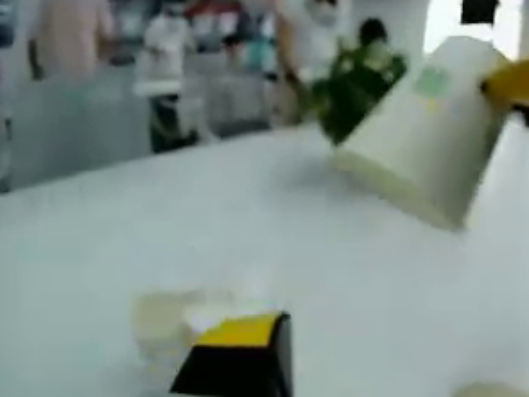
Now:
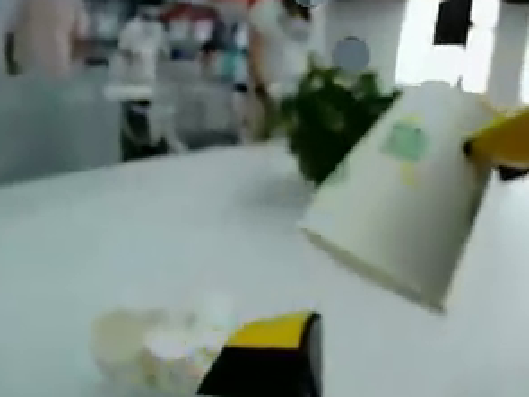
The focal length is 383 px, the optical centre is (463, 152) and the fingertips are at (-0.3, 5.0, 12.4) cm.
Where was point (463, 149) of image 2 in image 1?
[480, 88]
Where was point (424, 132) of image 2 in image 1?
[446, 73]
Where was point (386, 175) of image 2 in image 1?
[415, 110]
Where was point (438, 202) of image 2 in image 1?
[458, 135]
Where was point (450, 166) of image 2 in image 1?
[469, 102]
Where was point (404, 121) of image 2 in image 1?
[430, 65]
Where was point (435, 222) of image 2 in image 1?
[456, 154]
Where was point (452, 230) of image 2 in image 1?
[471, 162]
